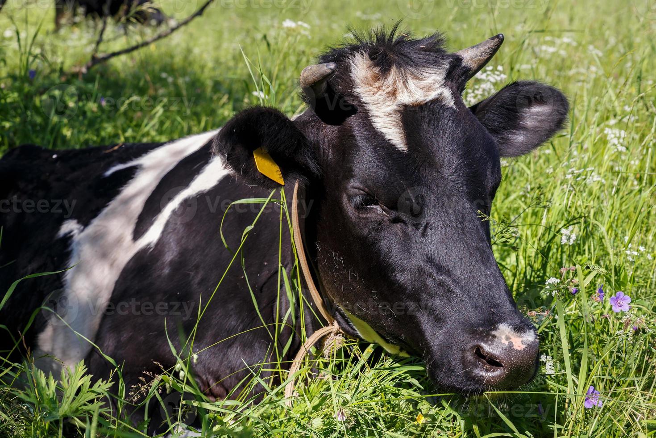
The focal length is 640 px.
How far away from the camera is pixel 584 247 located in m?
3.69

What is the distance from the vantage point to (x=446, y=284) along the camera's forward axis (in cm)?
244

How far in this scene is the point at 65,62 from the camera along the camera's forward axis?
782 centimetres

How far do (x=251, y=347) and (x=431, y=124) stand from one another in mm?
1359

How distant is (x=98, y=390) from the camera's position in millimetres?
2357

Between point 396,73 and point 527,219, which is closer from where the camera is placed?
point 396,73

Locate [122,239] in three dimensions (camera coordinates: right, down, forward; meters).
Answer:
(-1.17, 0.12, 3.65)

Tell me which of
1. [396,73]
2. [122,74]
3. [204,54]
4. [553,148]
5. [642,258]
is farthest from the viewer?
[204,54]

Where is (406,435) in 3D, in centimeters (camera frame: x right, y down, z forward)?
(33, 92, 272)

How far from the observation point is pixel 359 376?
2854mm

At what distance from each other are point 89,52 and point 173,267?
576 cm

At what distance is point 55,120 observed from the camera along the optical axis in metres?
5.29

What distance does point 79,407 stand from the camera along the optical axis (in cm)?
231

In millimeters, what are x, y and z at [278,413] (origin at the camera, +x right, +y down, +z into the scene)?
(-210, 828, 2730)

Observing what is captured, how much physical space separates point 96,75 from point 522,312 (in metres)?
5.33

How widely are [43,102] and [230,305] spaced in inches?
132

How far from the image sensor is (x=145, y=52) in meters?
8.16

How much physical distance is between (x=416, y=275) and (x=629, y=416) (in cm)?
110

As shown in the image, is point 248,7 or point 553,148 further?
point 248,7

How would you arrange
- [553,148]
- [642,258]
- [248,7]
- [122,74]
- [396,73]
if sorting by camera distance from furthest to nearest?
[248,7] → [122,74] → [553,148] → [642,258] → [396,73]

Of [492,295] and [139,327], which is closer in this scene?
[492,295]

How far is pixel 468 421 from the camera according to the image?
108 inches

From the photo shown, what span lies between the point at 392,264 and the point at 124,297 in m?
1.58
